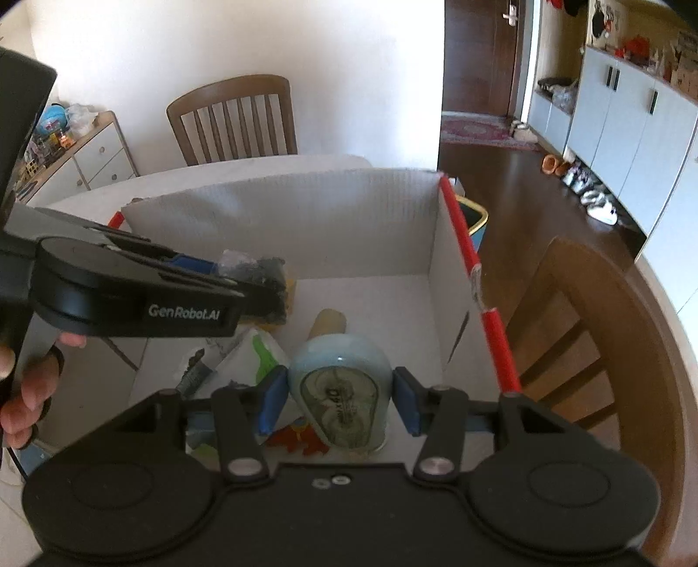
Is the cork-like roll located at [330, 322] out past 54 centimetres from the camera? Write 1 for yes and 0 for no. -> 0
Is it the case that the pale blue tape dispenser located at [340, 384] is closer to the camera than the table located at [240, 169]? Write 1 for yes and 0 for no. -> 1
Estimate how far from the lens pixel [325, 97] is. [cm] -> about 99.0 centimetres
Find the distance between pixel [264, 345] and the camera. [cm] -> about 17.5 centimetres
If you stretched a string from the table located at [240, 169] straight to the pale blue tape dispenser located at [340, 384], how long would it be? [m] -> about 0.440 metres
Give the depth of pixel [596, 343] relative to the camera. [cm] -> about 26.8 centimetres
